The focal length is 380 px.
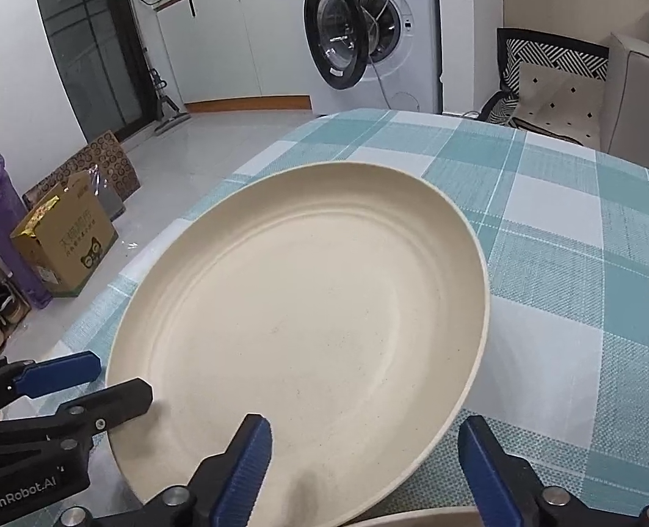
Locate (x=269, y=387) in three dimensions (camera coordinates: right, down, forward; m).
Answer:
(-0.026, 0.055, 0.162)

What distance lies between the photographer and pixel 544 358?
15.3 cm

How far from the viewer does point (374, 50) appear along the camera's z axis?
1.315 metres

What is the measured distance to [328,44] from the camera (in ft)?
4.515

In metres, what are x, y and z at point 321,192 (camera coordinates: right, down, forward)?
(-0.002, -0.042, 0.221)

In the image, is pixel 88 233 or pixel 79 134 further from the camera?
pixel 79 134

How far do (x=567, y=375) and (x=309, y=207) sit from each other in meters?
0.169

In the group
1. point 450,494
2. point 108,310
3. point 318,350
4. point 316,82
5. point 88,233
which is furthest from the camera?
point 316,82

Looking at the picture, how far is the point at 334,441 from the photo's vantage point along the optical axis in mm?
134

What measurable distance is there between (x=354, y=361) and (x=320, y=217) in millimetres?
95

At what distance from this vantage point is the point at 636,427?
114 mm

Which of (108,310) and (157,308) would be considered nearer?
(157,308)

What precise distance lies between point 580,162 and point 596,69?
1589 mm

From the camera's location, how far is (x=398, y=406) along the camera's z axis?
13.2cm

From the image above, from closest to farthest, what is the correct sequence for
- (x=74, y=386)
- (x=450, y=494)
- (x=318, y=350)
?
(x=450, y=494) → (x=318, y=350) → (x=74, y=386)

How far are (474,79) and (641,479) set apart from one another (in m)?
1.462

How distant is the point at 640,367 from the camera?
0.445ft

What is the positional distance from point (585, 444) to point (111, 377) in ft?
0.768

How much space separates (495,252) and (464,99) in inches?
53.19

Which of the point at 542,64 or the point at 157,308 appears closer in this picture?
the point at 157,308

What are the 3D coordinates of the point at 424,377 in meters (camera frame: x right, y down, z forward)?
(0.038, 0.043, 0.134)

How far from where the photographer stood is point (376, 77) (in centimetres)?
140.3

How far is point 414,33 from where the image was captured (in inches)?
47.23
